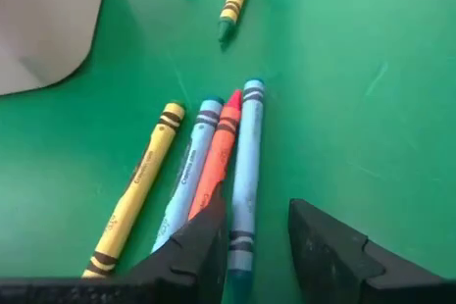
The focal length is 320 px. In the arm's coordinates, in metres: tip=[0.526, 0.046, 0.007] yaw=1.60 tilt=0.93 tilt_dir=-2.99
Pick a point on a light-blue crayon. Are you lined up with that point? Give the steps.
Light-blue crayon: at (246, 175)
Spot straight below the gripper: (259, 212)
Error right in the image ≈ -0.004 m
Error up in the image ≈ 0.012 m
Image right, in the arm's axes = (cos(yaw), sin(yaw)) = (cos(1.60), sin(1.60)) = (-0.029, 1.000)
Image up, in the arm's axes = (-sin(yaw), cos(yaw)) = (-1.000, -0.029)
Move = error right × image right + error up × image up = -0.004 × (-0.029, 1.000) + 0.012 × (-1.000, -0.029) = (-0.012, -0.004) m
Target = tip + move = (0.526, 0.046) + (-0.012, -0.004) = (0.514, 0.042) m
Distance to move = √((-0.012)² + (-0.004)²) = 0.013 m
Lined up (within 0.02 m)? 0.013 < 0.02, so yes
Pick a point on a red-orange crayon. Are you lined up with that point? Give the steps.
Red-orange crayon: at (216, 159)
Spot straight below the gripper: (259, 212)
Error right in the image ≈ -0.014 m
Error up in the image ≈ 0.019 m
Image right, in the arm's axes = (cos(yaw), sin(yaw)) = (cos(1.60), sin(1.60)) = (-0.029, 1.000)
Image up, in the arm's axes = (-sin(yaw), cos(yaw)) = (-1.000, -0.029)
Move = error right × image right + error up × image up = -0.014 × (-0.029, 1.000) + 0.019 × (-1.000, -0.029) = (-0.019, -0.015) m
Target = tip + move = (0.526, 0.046) + (-0.019, -0.015) = (0.507, 0.031) m
Distance to move = √((-0.019)² + (-0.015)²) = 0.024 m
Lined up (within 0.02 m)? 0.024 ≥ 0.02, so no
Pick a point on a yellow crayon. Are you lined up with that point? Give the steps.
Yellow crayon: at (141, 177)
Spot straight below the gripper: (259, 212)
Error right in the image ≈ -0.044 m
Error up in the image ≈ 0.015 m
Image right, in the arm's axes = (cos(yaw), sin(yaw)) = (cos(1.60), sin(1.60)) = (-0.029, 1.000)
Image up, in the arm's axes = (-sin(yaw), cos(yaw)) = (-1.000, -0.029)
Move = error right × image right + error up × image up = -0.044 × (-0.029, 1.000) + 0.015 × (-1.000, -0.029) = (-0.014, -0.044) m
Target = tip + move = (0.526, 0.046) + (-0.014, -0.044) = (0.512, 0.002) m
Distance to move = √((-0.014)² + (-0.044)²) = 0.046 m
Lined up (within 0.02 m)? 0.046 ≥ 0.02, so no
